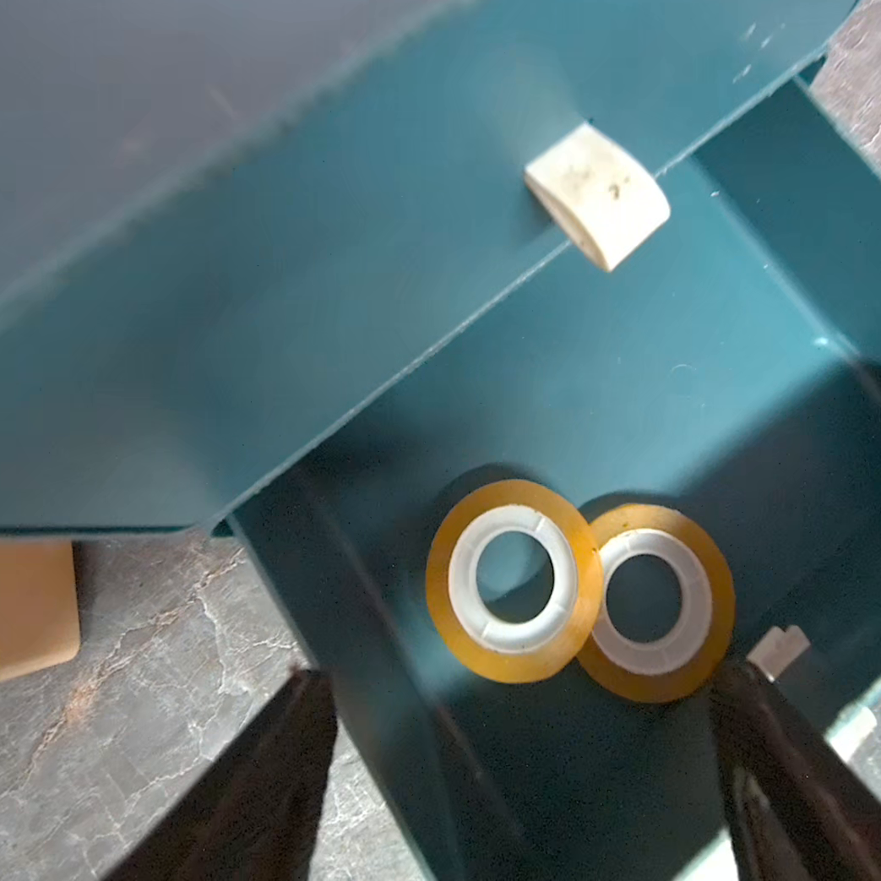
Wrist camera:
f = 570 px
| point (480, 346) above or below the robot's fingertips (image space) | above |
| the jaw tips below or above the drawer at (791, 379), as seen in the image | below |
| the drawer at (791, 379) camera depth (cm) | 19.9 |
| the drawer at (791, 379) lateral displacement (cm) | right by 9.4 |
